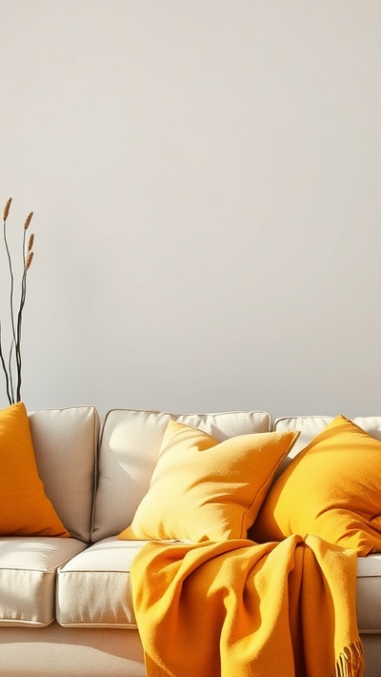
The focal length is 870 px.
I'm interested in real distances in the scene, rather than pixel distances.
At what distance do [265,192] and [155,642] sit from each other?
2.28 m

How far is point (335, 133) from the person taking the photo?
397cm

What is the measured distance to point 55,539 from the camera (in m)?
3.04

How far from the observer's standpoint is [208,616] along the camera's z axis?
2359 mm

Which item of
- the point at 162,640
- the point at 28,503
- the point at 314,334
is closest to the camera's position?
the point at 162,640

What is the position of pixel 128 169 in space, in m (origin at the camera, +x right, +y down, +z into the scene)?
(-0.29, -0.78, 4.07)

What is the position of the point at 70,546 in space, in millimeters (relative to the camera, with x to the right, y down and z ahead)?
(-410, 713, 2948)

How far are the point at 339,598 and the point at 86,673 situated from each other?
0.81m

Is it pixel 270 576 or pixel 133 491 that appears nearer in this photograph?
pixel 270 576

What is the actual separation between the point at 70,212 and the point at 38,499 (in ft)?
5.05

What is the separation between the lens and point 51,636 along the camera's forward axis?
2.58 meters

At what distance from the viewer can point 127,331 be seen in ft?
13.2

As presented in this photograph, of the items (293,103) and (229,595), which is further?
(293,103)

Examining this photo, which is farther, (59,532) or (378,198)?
(378,198)

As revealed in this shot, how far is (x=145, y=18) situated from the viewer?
4.11 m

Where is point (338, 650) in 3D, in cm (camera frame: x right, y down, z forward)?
(39, 82, 226)

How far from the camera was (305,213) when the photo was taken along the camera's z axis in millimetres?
3970

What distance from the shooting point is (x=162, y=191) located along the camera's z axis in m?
4.05

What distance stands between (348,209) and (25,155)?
4.99ft

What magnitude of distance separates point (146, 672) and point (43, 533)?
2.47 ft

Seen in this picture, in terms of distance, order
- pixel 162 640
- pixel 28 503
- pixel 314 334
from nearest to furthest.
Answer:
pixel 162 640 < pixel 28 503 < pixel 314 334

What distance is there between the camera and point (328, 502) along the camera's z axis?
2.73 meters

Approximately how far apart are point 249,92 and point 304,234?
0.70 meters
